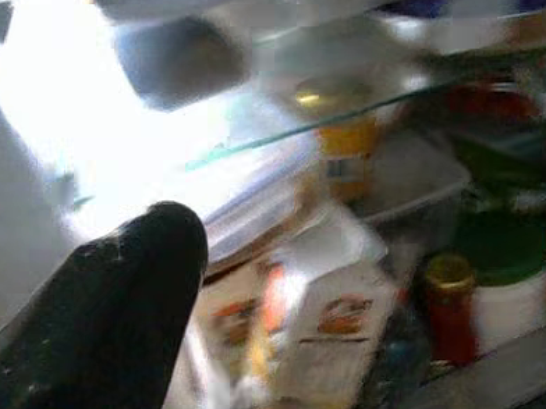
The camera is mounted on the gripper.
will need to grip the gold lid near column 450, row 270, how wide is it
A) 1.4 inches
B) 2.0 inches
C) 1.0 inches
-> A
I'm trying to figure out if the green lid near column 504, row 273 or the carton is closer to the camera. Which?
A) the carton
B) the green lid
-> A
